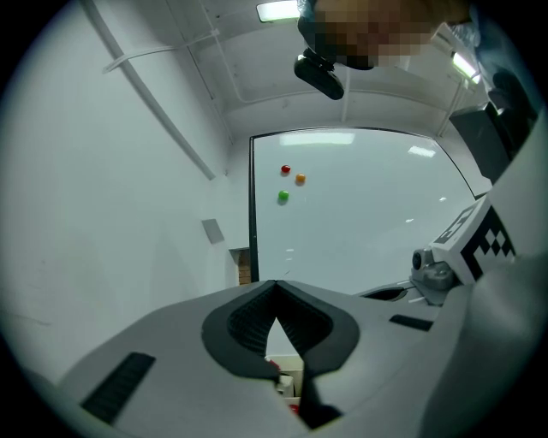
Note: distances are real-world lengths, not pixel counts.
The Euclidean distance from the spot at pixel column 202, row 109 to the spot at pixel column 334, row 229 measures 158.6 cm.
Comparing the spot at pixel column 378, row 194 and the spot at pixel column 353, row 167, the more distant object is the spot at pixel column 353, row 167.
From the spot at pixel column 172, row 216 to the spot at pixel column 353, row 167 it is 95.7 cm.
